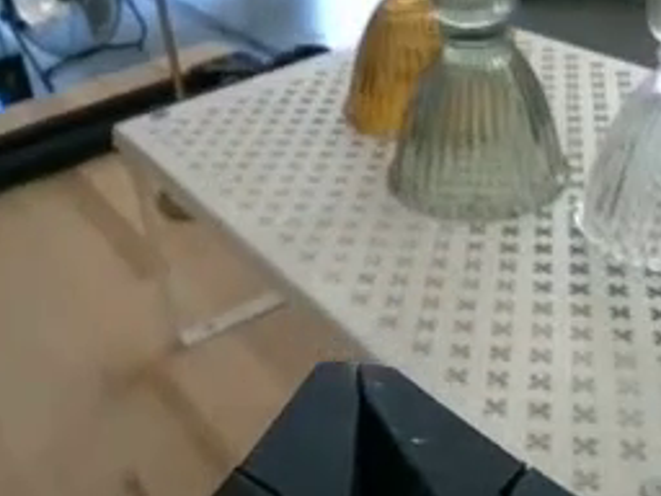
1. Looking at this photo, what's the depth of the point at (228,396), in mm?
445
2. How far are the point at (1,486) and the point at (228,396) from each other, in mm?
122
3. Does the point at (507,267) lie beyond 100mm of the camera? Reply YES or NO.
YES.
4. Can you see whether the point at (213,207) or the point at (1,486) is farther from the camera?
point at (1,486)
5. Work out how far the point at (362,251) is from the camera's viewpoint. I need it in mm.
297
